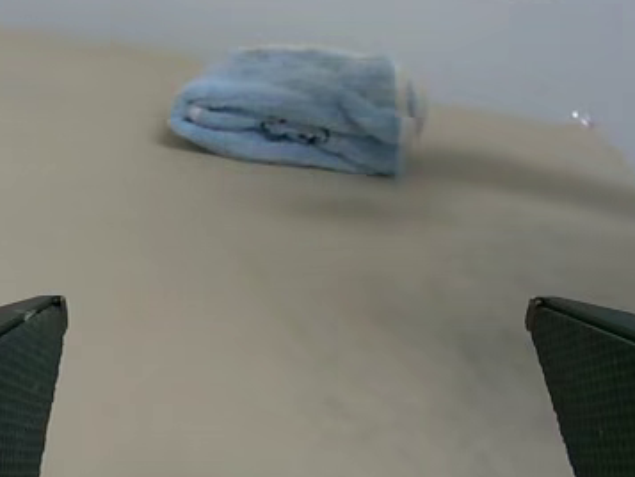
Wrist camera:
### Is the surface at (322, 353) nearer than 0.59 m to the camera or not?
yep

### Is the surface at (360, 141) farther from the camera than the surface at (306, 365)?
yep

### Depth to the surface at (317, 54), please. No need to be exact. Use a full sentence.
Measured from the camera, the surface at (317, 54) is 0.45 m away.

